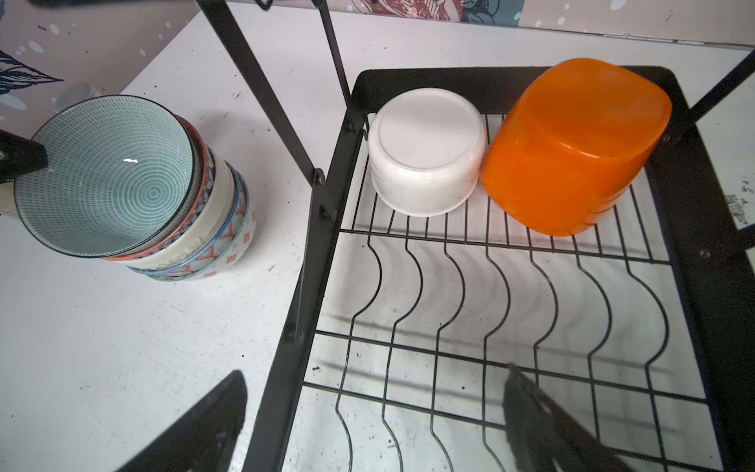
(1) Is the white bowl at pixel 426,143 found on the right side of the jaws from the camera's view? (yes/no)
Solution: Yes.
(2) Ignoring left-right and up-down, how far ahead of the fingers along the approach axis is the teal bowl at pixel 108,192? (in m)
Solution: 0.147 meters along the approach axis.
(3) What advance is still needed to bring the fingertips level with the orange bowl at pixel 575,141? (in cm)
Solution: 11.7 centimeters forward.
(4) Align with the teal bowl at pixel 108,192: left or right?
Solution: Left, as far as I can tell.
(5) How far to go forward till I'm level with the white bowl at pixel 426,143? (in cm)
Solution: Estimated 16.7 centimeters.
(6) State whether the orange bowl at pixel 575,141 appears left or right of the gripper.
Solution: right
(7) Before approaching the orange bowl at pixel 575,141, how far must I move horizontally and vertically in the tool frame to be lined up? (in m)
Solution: Go 0.133 meters right and 0.059 meters up.
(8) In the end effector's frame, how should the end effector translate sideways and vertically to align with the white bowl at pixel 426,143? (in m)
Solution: Move the gripper 0.044 meters right and 0.049 meters up.
